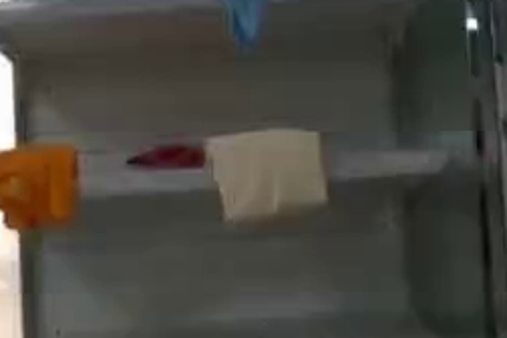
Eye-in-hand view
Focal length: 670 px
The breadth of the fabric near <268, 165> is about 0.2 m.
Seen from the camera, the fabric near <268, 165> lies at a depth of 1.2 m.
